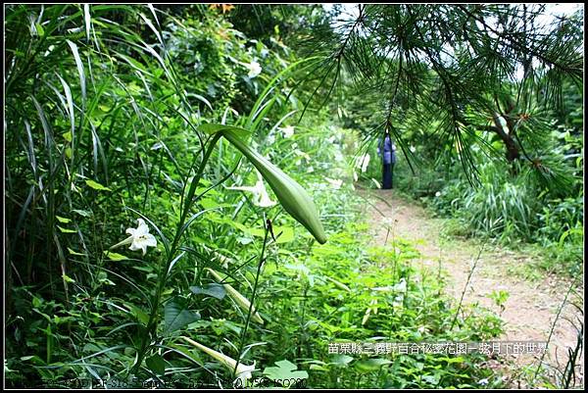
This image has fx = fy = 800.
**Estimate the distance between the camera and the small white flower at pixel (x=226, y=361).
A) 62.3 centimeters B) 220.5 centimeters C) 414.5 centimeters D) 117.2 centimeters**
D

